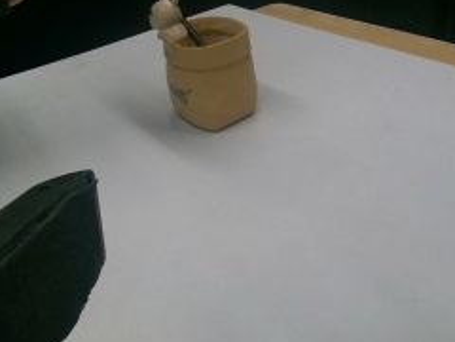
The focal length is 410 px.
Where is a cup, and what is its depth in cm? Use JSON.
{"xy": [211, 69], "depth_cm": 32.8}
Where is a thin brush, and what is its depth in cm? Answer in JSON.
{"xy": [194, 35], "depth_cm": 35.6}
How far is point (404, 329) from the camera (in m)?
0.200
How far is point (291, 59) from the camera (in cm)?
47.4
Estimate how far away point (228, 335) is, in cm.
20.5
